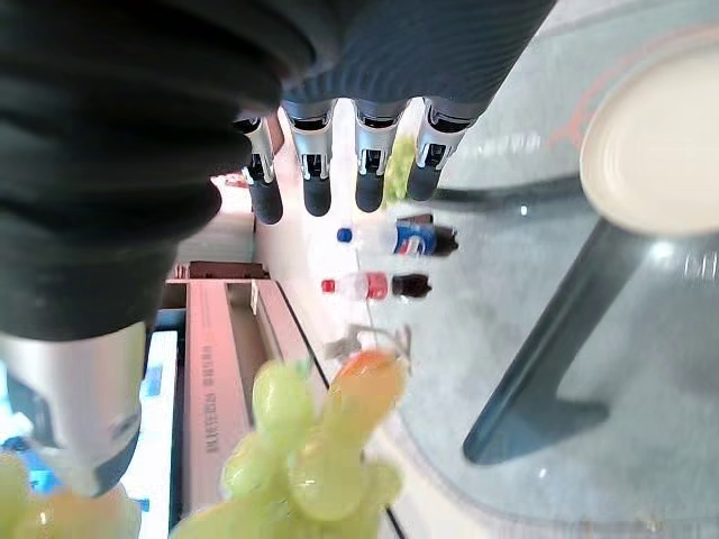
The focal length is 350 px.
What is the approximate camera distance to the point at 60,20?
0.04 m

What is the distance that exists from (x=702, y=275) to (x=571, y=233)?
0.15 m

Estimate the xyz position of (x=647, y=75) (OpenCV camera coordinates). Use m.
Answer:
(0.336, -0.236, 0.393)

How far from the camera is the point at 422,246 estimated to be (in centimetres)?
63.2

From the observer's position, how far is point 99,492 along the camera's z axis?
85mm

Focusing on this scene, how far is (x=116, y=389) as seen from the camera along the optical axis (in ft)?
0.24

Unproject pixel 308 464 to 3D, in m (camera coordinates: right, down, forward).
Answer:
(-0.011, 0.054, 0.110)

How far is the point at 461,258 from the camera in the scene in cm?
67.0

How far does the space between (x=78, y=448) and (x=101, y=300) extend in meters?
0.04

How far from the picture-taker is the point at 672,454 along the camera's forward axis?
40.2 cm

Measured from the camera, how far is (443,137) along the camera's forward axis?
0.14 metres

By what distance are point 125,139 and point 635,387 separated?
0.56 m

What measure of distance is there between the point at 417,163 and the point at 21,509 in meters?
0.18

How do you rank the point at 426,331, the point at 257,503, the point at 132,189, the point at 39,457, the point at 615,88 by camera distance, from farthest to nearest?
the point at 426,331
the point at 615,88
the point at 257,503
the point at 39,457
the point at 132,189

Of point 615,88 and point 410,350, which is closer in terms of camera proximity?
point 615,88

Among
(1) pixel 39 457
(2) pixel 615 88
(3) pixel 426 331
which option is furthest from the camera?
(3) pixel 426 331

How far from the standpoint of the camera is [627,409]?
1.443 feet

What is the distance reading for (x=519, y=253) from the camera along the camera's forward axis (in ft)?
1.85

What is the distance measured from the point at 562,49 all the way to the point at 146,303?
0.67 meters

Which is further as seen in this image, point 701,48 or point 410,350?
point 410,350

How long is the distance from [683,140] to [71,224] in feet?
1.72

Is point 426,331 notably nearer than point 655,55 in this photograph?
No

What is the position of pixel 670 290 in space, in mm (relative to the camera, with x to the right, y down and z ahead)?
(361, 2, 397)
